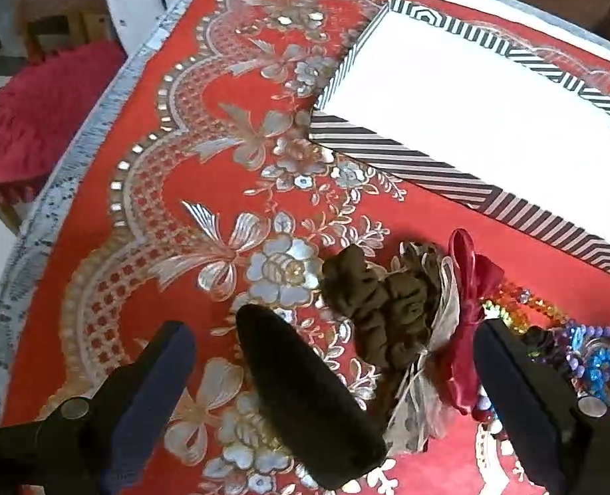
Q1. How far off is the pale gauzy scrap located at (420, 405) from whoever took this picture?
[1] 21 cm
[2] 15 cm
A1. [1] 21 cm

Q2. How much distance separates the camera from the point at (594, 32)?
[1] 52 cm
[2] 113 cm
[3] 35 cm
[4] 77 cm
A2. [4] 77 cm

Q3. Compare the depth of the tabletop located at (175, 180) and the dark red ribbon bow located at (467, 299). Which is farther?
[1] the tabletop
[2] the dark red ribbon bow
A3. [1] the tabletop

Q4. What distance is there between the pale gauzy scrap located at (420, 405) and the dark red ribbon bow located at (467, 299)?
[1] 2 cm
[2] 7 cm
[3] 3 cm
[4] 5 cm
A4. [2] 7 cm

